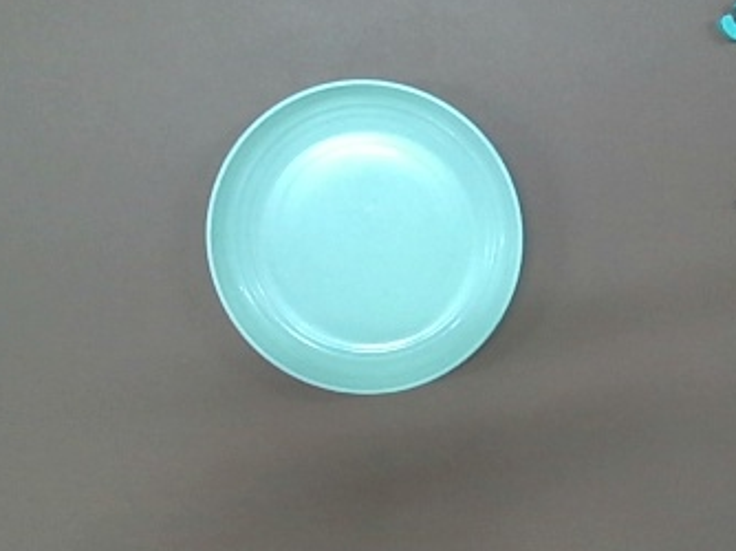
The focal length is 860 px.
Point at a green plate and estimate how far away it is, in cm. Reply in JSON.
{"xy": [366, 236], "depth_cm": 55.3}
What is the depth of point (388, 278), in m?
0.557
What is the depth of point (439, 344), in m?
0.556
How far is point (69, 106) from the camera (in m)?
0.538
